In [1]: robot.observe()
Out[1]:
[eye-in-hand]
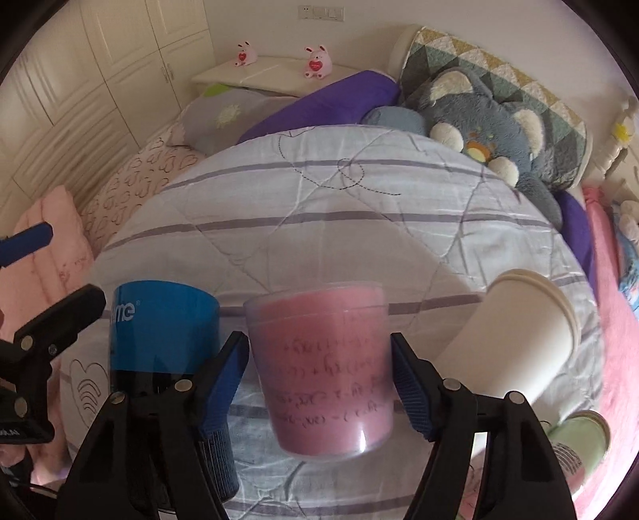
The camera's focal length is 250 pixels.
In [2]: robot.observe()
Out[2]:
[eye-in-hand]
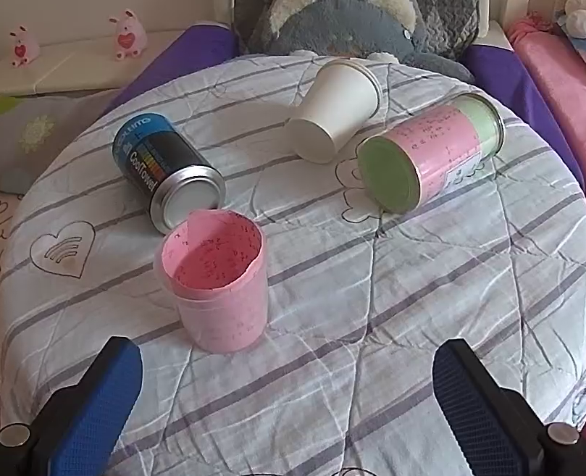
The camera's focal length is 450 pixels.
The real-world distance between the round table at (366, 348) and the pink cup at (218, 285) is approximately 4.0 inches.
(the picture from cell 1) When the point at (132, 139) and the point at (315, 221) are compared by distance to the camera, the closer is the point at (315, 221).
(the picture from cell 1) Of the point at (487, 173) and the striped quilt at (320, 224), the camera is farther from the point at (487, 173).
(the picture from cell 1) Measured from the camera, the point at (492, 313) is 3.9 inches away.
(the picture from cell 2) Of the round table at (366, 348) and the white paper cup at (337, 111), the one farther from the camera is the white paper cup.
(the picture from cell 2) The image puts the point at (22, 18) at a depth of 56.9 inches.
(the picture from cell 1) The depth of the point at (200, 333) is 3.9 inches.
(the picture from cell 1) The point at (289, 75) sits 32.3 inches from the camera.
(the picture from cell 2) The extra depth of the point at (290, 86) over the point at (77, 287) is 8.5 inches.
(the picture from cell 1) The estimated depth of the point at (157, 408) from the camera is 2.4 inches.
